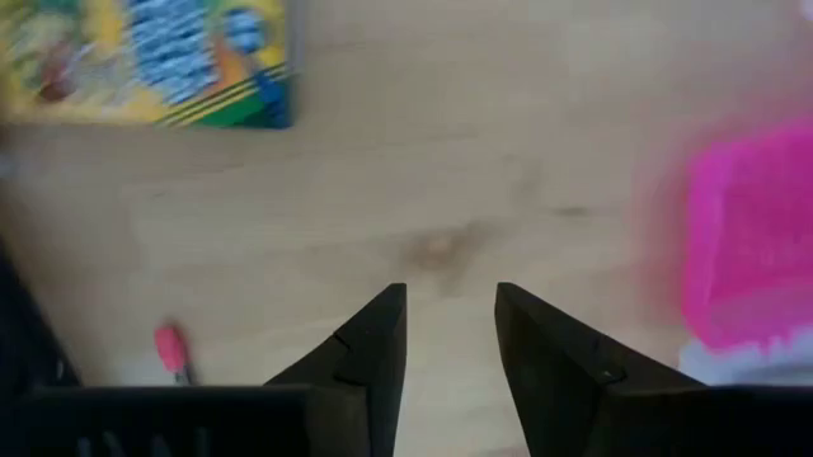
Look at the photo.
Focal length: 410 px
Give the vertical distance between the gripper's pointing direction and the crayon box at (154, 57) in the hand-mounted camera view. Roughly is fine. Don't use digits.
sixty-four millimetres up
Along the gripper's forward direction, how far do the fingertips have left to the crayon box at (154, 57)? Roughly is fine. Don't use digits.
sixty-two millimetres
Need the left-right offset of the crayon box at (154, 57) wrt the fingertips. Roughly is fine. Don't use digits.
one hundred two millimetres to the left
